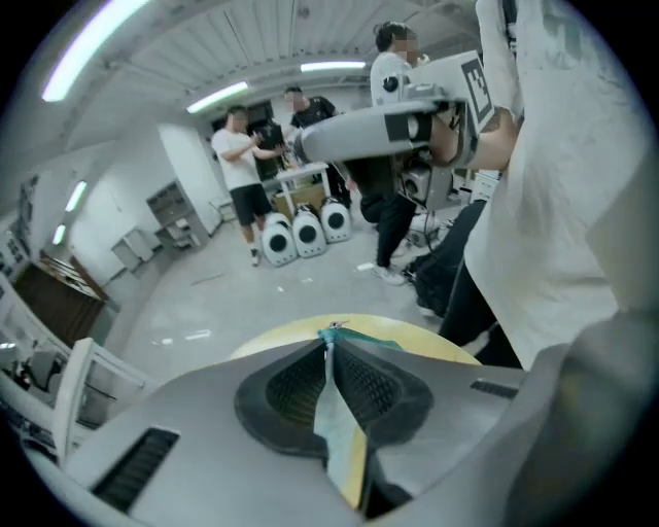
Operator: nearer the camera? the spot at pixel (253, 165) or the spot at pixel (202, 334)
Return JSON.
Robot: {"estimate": "spot at pixel (202, 334)"}
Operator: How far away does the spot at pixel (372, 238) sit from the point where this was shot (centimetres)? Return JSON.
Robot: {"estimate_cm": 177}
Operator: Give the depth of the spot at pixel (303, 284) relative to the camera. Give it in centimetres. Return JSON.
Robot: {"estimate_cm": 144}
